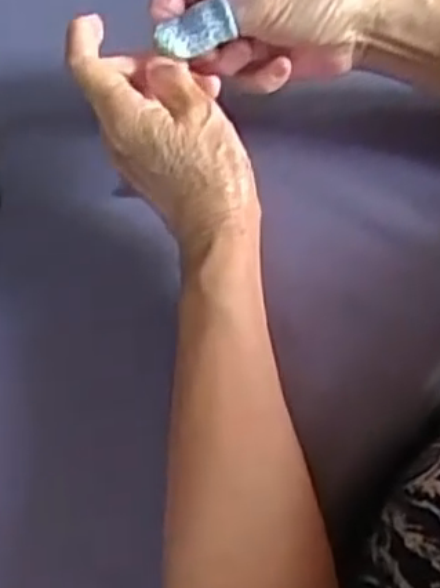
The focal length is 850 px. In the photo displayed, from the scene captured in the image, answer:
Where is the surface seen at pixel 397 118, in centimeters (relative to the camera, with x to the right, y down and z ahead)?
(11.2, -11.0, 52.8)

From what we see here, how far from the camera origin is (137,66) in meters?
0.456

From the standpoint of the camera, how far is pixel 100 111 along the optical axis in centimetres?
42.2

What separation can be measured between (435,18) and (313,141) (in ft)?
0.363

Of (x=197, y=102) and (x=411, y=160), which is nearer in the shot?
(x=197, y=102)

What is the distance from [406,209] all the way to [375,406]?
0.121m

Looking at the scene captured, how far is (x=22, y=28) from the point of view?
721 millimetres

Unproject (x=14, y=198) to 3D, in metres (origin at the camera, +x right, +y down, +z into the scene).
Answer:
(-0.127, -0.059, 0.530)

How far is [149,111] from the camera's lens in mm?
421

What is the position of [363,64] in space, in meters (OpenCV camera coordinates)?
(0.081, -0.130, 0.478)

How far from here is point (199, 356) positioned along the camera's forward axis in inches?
15.36

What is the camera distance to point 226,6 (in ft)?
1.444

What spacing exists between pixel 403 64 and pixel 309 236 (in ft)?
0.355

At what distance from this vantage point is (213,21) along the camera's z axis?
443mm

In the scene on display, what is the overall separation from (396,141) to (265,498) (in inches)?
10.30

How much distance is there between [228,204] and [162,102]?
0.071 meters

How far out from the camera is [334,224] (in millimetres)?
478

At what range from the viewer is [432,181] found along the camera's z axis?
49.1 cm

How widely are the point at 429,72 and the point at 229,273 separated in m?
0.168
